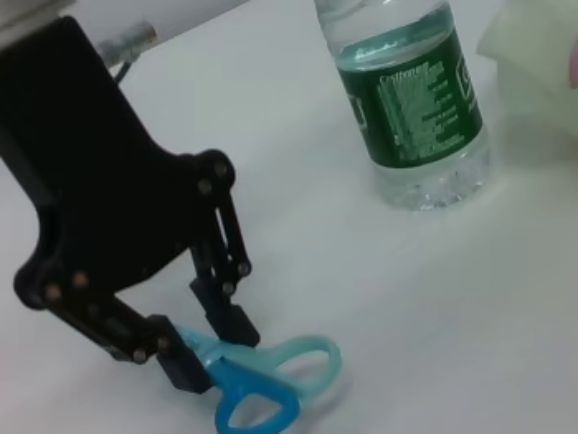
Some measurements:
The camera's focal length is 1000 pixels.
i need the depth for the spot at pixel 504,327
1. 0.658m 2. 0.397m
2.

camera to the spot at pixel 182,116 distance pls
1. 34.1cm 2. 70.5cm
2.

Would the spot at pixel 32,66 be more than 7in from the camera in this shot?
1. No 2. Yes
2.

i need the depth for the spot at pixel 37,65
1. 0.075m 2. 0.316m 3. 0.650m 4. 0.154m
2.

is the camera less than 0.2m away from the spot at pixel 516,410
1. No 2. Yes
1.

